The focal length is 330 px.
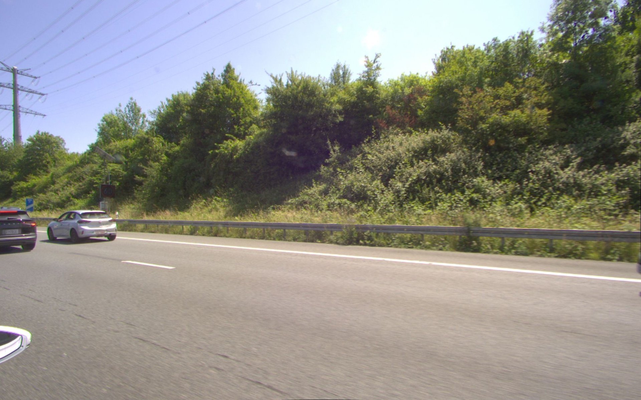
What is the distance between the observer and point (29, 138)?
56.0m

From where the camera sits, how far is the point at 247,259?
31.4 ft

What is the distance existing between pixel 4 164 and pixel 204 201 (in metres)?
64.1

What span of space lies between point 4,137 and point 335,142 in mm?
74293

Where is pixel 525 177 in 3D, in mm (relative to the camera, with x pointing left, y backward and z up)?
(-9110, -14596, 1246)

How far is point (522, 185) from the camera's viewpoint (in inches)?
566

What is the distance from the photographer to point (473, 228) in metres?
11.3

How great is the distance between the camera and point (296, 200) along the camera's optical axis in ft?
66.5

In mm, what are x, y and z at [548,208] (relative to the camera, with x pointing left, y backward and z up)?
(-8613, -12434, -89)

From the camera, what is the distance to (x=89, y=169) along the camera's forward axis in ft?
131

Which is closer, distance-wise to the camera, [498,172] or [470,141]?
[498,172]

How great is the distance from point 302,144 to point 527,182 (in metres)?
14.1

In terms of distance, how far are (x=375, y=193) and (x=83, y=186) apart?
112 feet

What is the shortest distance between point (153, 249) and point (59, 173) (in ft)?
145

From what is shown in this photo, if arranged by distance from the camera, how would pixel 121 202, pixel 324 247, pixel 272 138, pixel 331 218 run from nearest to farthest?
pixel 324 247
pixel 331 218
pixel 272 138
pixel 121 202

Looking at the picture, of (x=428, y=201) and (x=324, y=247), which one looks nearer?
(x=324, y=247)

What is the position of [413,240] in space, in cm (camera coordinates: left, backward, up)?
(-355, -1250, -127)

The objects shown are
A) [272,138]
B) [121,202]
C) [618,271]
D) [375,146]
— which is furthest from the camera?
[121,202]

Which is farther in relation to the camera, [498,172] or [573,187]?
[498,172]

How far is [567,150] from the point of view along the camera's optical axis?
1431cm

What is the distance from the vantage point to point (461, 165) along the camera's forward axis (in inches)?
634

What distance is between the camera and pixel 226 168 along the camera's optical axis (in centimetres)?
2654

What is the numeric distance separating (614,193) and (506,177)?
12.3ft
